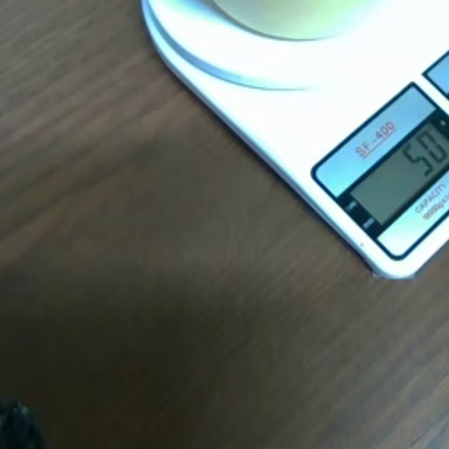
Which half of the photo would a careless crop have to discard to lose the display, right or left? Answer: Right.
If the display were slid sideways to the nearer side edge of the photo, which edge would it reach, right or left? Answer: Right.
